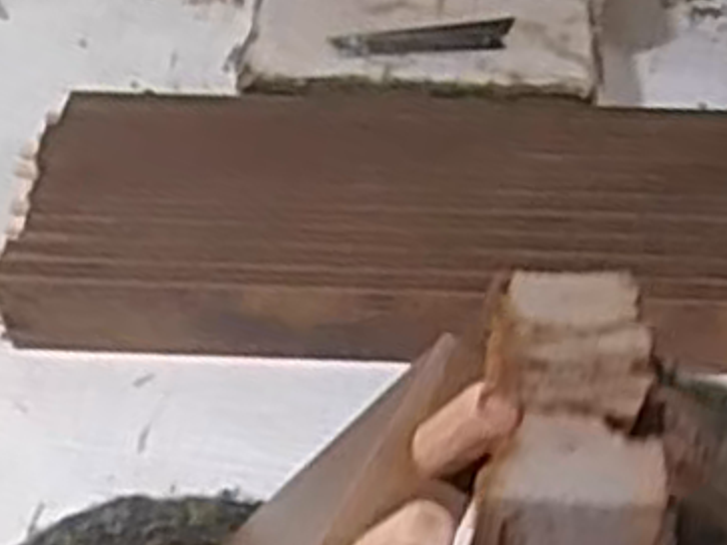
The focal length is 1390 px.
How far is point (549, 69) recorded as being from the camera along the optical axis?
810 mm

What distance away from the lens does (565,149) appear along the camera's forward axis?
76.3 cm

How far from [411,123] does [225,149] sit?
0.103m

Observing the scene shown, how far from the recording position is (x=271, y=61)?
0.824m

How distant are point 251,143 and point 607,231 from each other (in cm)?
20.1

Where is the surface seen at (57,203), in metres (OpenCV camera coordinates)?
(-0.160, -0.035, 0.759)

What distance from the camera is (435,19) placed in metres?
0.853

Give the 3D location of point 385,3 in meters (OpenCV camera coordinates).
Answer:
(0.015, -0.162, 0.861)

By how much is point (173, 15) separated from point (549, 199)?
0.354m

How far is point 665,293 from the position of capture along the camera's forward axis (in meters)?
0.695

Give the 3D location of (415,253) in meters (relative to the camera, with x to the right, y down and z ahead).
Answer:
(0.028, -0.010, 0.729)

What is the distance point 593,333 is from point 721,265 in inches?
20.87

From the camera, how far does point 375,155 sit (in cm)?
76.2

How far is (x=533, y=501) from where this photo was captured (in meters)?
0.165

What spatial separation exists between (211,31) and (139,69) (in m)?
0.058

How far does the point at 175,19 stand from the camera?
97.1 cm

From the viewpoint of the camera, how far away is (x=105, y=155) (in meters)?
0.777
